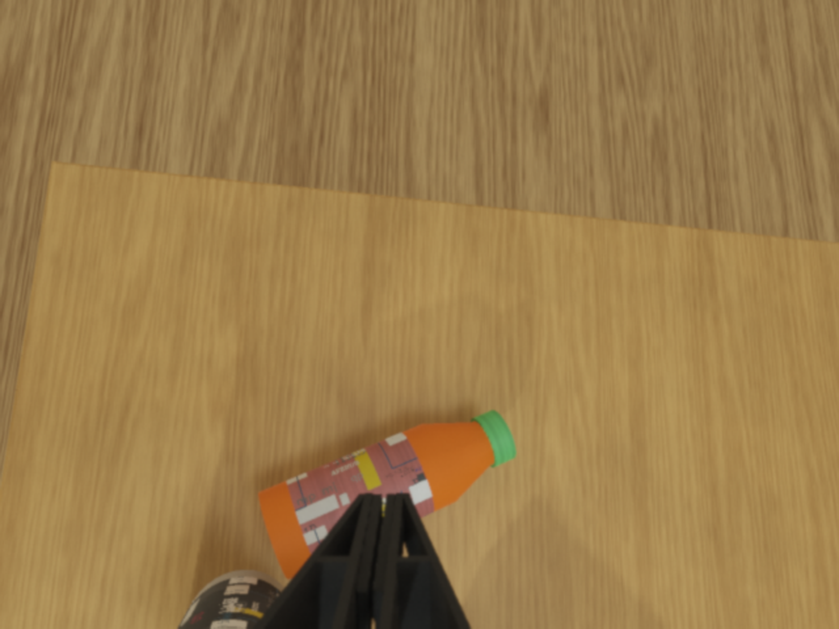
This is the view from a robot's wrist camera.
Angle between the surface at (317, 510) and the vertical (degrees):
75
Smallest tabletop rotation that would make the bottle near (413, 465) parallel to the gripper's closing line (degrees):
21
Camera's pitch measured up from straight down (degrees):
16
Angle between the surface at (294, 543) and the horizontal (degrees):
10
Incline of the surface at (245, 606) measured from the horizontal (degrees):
90
